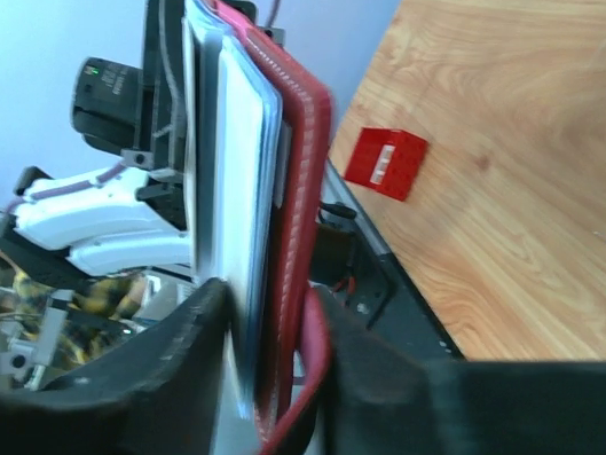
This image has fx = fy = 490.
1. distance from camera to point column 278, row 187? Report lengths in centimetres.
10.4
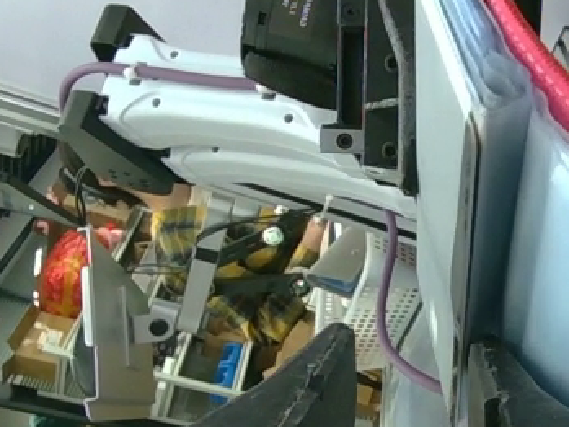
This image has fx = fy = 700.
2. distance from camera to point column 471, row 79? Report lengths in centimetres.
11.1
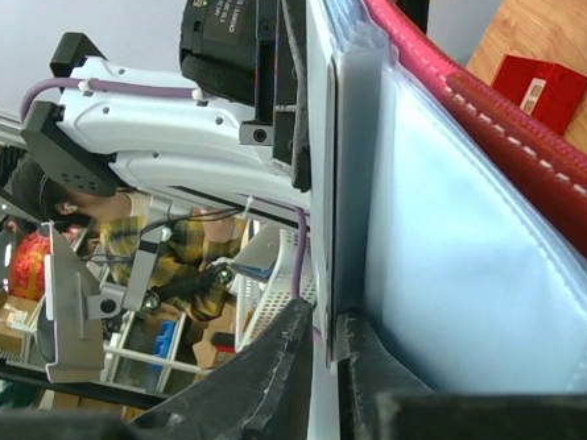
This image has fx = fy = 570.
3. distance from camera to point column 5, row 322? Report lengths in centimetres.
429.6
